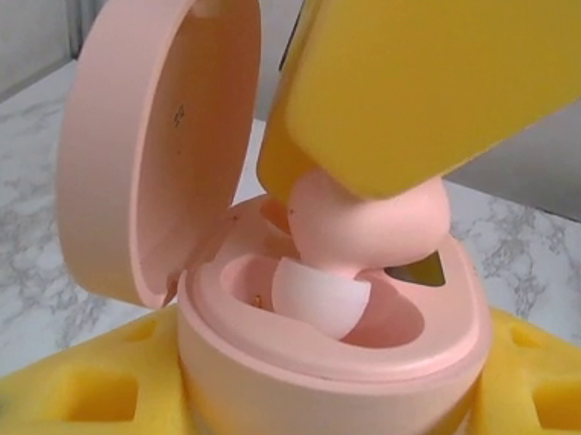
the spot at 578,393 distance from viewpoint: 6.6 cm
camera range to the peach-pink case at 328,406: 5.9 cm
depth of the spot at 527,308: 55.4 cm
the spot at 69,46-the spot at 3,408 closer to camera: the spot at 3,408
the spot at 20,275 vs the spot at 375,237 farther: the spot at 20,275
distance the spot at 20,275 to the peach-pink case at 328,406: 49.9 cm
